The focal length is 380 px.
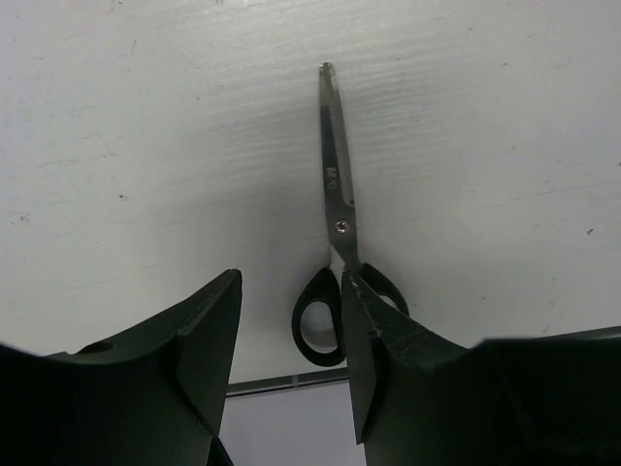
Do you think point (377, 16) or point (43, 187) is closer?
point (377, 16)

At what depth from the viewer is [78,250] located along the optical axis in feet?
0.641

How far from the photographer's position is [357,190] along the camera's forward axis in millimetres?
178

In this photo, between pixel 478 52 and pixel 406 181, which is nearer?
pixel 478 52

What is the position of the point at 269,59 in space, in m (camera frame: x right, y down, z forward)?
(-0.014, -0.071, 0.152)

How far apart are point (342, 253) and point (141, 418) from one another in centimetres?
13.6

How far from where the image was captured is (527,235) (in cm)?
18.8

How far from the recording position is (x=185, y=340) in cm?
8.4

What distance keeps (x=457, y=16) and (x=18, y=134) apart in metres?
0.191

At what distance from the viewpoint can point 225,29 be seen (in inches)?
5.78

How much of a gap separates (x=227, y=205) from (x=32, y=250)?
10.8 centimetres

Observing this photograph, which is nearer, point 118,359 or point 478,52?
point 118,359

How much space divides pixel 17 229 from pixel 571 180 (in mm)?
269

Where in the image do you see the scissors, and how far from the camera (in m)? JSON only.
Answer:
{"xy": [336, 218], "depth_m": 0.181}

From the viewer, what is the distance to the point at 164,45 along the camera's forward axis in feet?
0.491

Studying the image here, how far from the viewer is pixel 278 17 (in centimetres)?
14.5

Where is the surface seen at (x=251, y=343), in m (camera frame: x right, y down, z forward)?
(-0.030, 0.063, 0.224)

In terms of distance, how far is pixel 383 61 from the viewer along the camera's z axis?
5.96 inches
